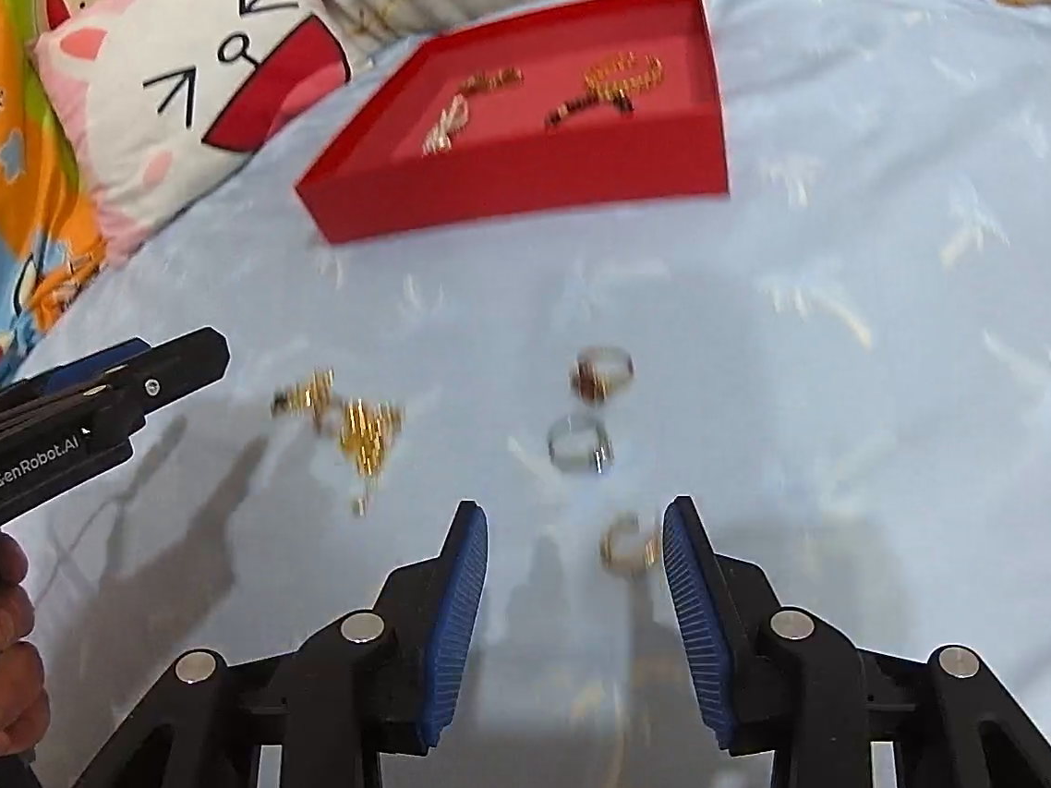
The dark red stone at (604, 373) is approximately 2.3 cm in width.
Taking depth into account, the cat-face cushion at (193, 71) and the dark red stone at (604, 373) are 55.7 cm apart.
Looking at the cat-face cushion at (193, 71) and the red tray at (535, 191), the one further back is the cat-face cushion.
